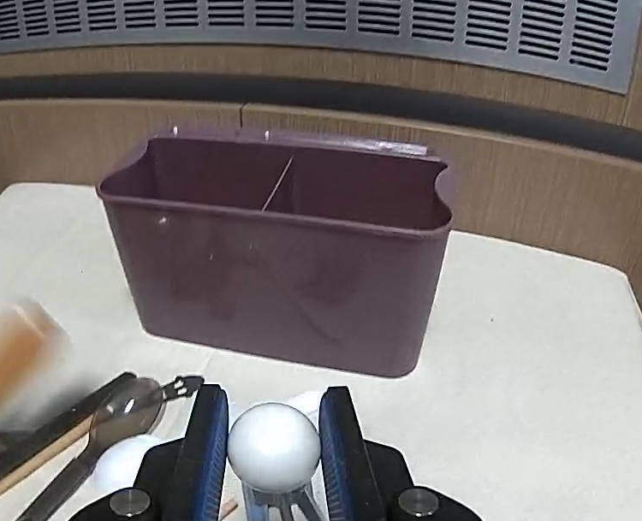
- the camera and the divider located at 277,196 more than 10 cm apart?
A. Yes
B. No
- A
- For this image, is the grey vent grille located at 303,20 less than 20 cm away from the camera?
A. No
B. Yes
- A
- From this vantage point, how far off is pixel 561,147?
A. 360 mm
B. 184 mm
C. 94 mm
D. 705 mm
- A
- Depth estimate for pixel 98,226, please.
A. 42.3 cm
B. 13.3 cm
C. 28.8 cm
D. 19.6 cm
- A
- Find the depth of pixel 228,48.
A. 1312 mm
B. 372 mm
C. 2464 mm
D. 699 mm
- B
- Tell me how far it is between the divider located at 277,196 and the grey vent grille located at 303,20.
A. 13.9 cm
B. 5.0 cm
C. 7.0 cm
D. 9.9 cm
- A
